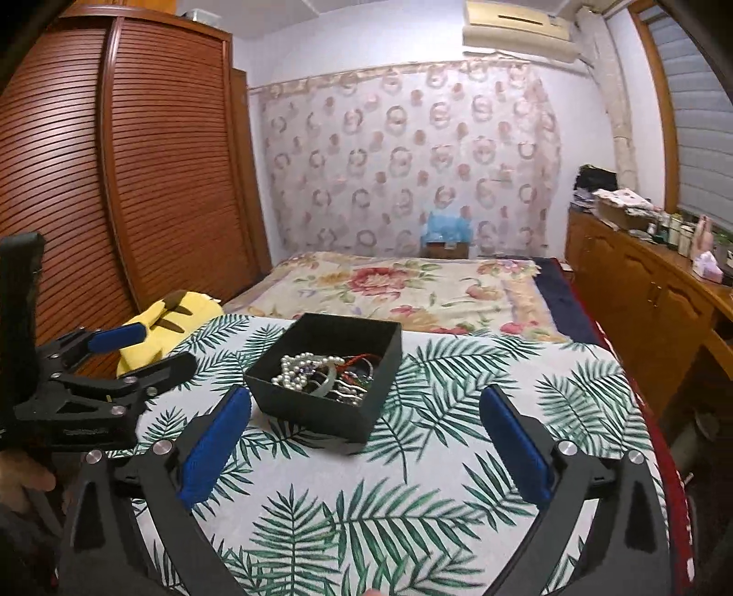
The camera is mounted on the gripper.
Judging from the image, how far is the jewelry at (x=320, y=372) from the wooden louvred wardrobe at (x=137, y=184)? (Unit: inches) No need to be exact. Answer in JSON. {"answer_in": 38}
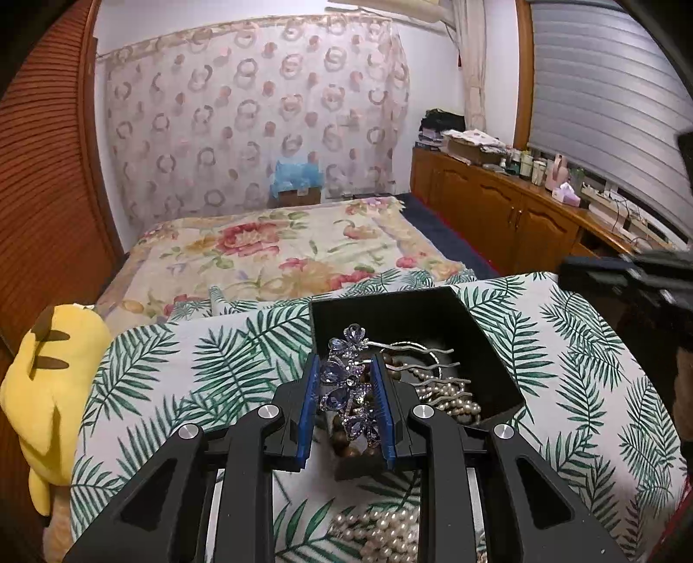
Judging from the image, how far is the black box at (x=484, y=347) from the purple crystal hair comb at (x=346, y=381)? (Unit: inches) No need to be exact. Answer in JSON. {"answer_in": 5}
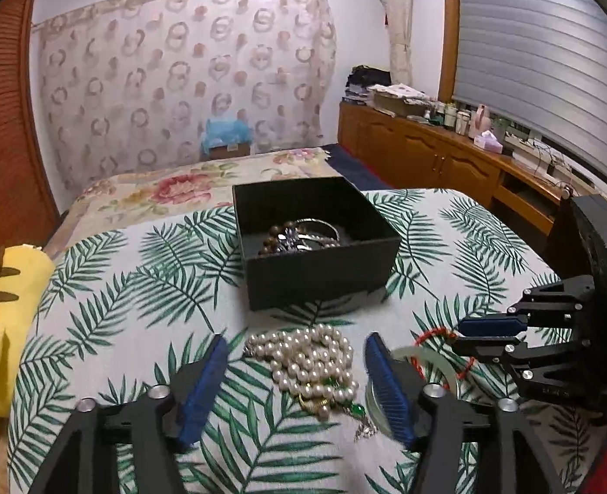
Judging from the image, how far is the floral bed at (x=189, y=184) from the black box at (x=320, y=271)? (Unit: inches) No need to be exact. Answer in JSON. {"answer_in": 42}
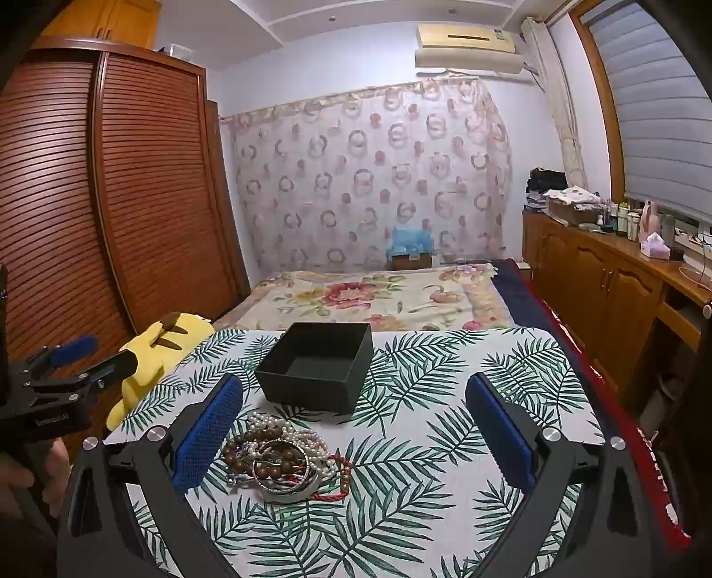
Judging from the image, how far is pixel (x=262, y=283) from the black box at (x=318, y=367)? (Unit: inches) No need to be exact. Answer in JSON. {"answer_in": 50}
